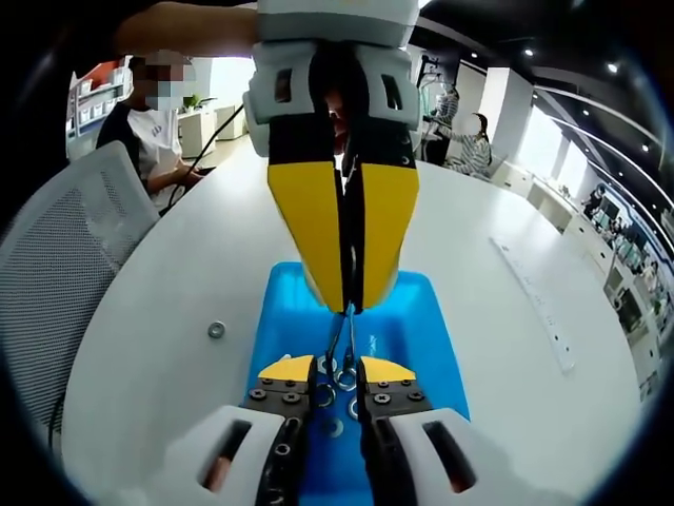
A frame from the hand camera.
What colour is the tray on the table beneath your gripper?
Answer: Bright blue.
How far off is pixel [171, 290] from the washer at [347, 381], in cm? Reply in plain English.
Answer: The distance is about 18.8 cm.
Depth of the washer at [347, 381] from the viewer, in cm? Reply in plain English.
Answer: I'd say 14.5 cm.
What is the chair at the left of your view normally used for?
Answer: It is normally used for sitting on.
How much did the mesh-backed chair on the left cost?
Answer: I can't tell the chair's price from the photo.
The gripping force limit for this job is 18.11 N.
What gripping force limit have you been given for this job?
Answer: 18.11 N.
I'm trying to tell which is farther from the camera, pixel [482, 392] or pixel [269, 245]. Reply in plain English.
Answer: Pixel [269, 245] is the more distant one.
